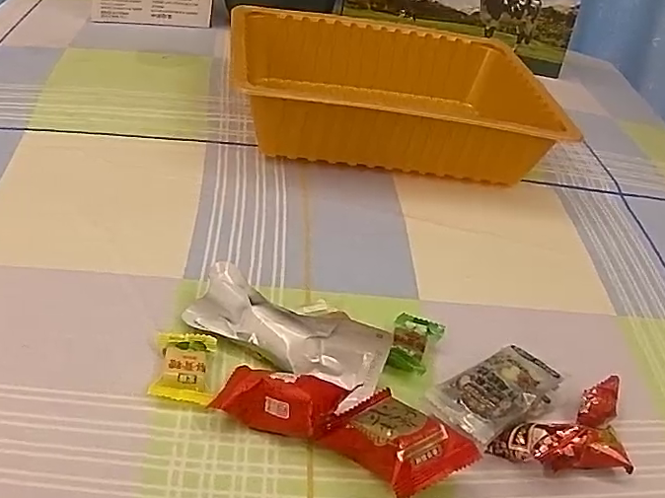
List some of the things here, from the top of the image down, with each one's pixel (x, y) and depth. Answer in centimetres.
- orange plastic basket: [319, 87]; 66.8 cm
- green candy packet: [412, 334]; 41.6 cm
- clear grey snack packet: [334, 347]; 39.1 cm
- yellow candy packet: [185, 374]; 37.0 cm
- clear grey snack packet: [511, 387]; 38.4 cm
- red snack packet: [302, 406]; 34.7 cm

